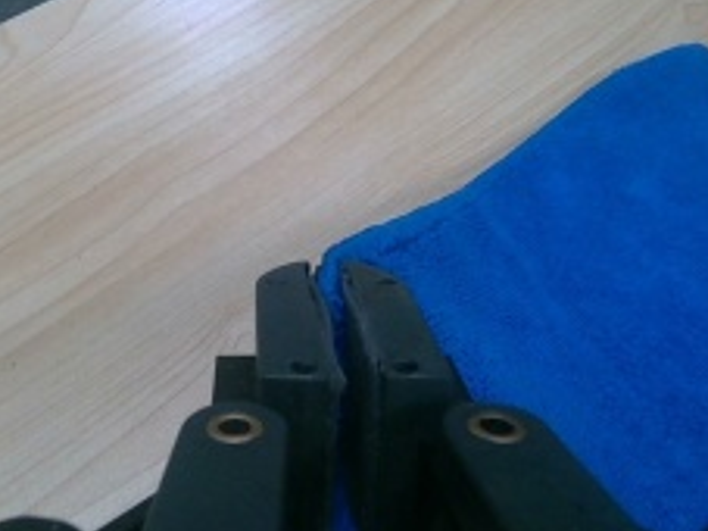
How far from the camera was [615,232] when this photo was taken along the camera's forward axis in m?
0.253

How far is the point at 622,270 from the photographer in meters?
0.246

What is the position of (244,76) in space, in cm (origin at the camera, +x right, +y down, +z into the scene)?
(-4.5, -7.7, 27.3)

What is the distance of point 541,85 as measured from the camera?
0.960 ft

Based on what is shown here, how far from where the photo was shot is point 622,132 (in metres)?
0.274

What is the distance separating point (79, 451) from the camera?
18.8 cm

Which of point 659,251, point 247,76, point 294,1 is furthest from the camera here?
point 294,1

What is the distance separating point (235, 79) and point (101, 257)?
96 millimetres

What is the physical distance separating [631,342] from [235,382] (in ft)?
0.587

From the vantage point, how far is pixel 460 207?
0.248 meters

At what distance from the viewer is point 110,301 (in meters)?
0.213

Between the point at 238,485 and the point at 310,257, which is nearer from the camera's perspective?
the point at 238,485

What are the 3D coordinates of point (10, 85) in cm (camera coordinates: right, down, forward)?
(-13.6, -7.1, 25.3)

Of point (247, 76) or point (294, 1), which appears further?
point (294, 1)

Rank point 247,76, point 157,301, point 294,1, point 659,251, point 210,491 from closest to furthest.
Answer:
point 210,491, point 157,301, point 659,251, point 247,76, point 294,1

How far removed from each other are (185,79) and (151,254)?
8.3cm

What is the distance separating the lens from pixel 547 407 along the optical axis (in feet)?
0.710

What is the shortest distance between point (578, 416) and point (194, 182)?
0.490 feet

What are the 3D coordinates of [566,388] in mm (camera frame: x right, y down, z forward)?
(65, 39, 221)

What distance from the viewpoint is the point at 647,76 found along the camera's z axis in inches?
11.49

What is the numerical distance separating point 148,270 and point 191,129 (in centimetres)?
6.4

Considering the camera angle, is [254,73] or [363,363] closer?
[363,363]
